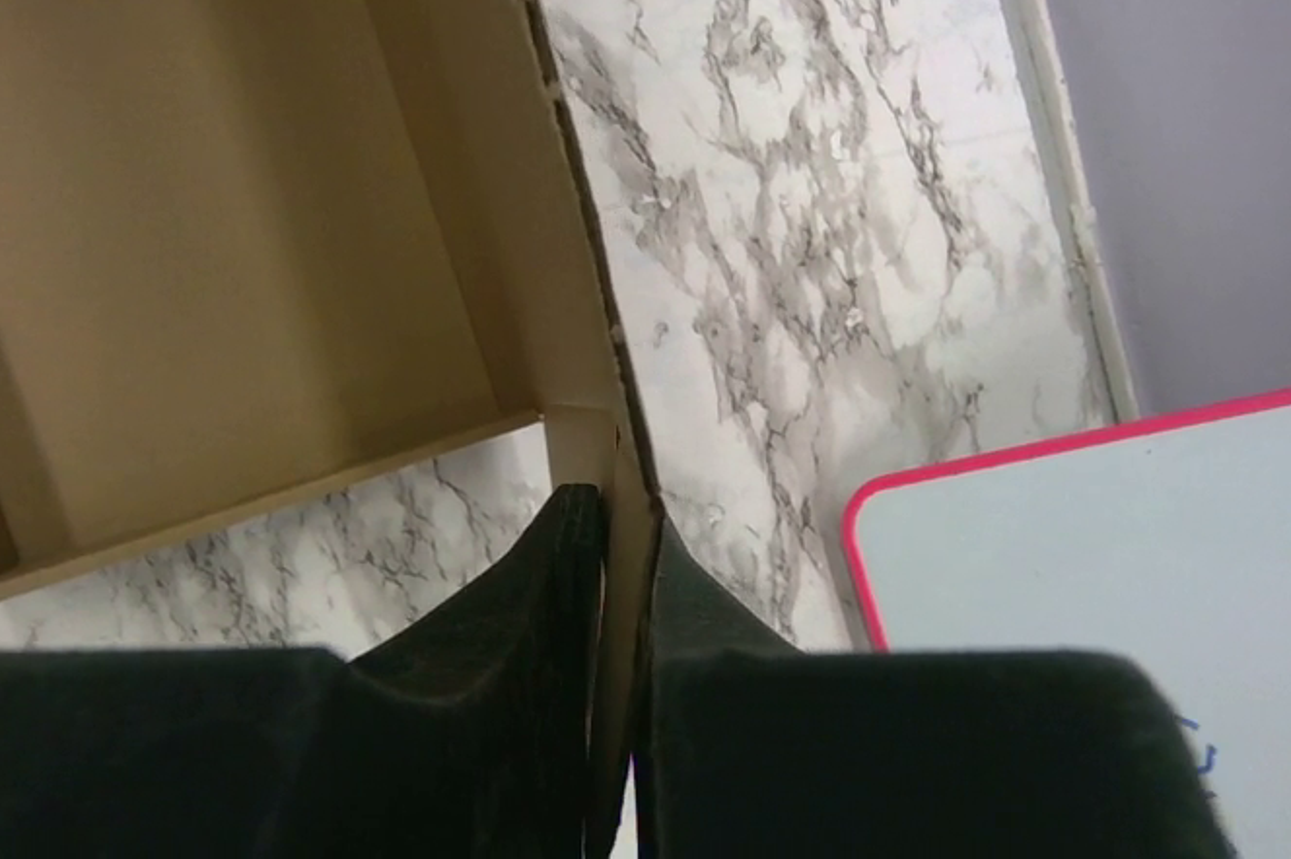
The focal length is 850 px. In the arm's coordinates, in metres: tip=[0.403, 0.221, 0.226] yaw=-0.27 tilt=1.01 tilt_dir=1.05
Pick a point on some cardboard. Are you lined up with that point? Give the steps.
Cardboard: pixel (205, 226)
Where the gripper would land if lowered straight down: (445, 489)
Gap right in the image: about -0.092 m
Gap up in the image: about 0.100 m
Image right, in the arm's axes = (cos(yaw), sin(yaw)) = (cos(-0.27), sin(-0.27)) = (0.964, -0.267)
Image up, in the arm's axes = (-sin(yaw), cos(yaw)) = (0.267, 0.964)
Move = gap right * image right + gap up * image up = -0.092 * (0.964, -0.267) + 0.100 * (0.267, 0.964) = (-0.062, 0.121) m
New position = tip + move = (0.403, 0.221) + (-0.062, 0.121) = (0.341, 0.342) m
Length of the move = sqrt((-0.062)^2 + 0.121^2) = 0.136 m
Lined up (within 0.02 m)? 0.136 >= 0.02, so no
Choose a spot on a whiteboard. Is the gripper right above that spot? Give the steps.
Whiteboard: pixel (1223, 543)
Where the gripper would land if lowered straight down: (445, 489)
Gap right in the image: about 0.272 m
Gap up in the image: about -0.022 m
Image right, in the arm's axes = (cos(yaw), sin(yaw)) = (cos(-0.27), sin(-0.27)) = (0.964, -0.267)
Image up, in the arm's axes = (-sin(yaw), cos(yaw)) = (0.267, 0.964)
Move = gap right * image right + gap up * image up = 0.272 * (0.964, -0.267) + (-0.022) * (0.267, 0.964) = (0.256, -0.094) m
New position = tip + move = (0.403, 0.221) + (0.256, -0.094) = (0.659, 0.127) m
Length of the move = sqrt(0.256^2 + (-0.094)^2) = 0.273 m
Lined up (within 0.02 m)? 0.273 >= 0.02, so no
